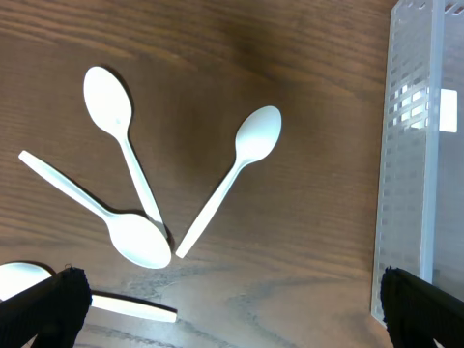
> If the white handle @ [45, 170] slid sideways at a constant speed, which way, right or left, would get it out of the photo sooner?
left
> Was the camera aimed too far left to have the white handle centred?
no
